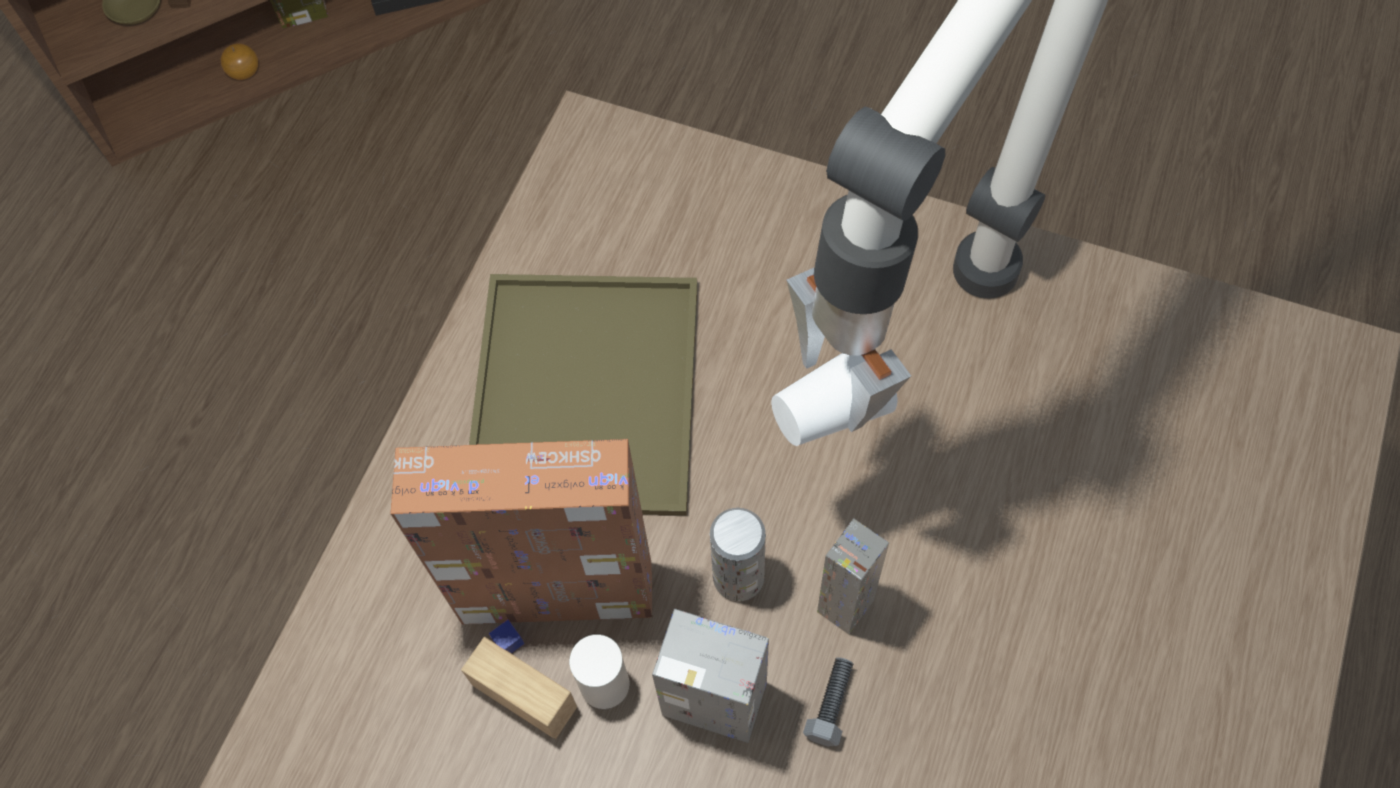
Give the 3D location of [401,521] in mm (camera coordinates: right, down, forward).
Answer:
(-248, 106, 1136)

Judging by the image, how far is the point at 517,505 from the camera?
1.120 meters

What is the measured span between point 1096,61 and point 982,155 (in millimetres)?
319

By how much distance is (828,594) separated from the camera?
1.323 m

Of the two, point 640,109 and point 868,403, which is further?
point 640,109

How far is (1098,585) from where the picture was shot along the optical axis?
1.397m

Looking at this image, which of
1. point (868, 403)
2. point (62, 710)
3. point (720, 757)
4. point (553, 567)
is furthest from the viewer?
point (62, 710)

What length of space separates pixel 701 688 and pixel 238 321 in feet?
5.000

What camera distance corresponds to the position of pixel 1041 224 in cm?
246.6

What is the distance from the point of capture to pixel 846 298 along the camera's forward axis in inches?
40.75

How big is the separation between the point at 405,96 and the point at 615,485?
5.645 feet

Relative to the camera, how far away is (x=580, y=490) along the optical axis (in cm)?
112.4

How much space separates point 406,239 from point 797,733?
1450 millimetres

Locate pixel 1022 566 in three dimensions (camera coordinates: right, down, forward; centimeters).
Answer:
(33.2, 17.7, 140.9)

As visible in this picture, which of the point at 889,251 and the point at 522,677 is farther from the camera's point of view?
the point at 522,677

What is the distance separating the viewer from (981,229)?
4.828ft

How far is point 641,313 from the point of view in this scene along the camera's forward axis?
1.551 metres
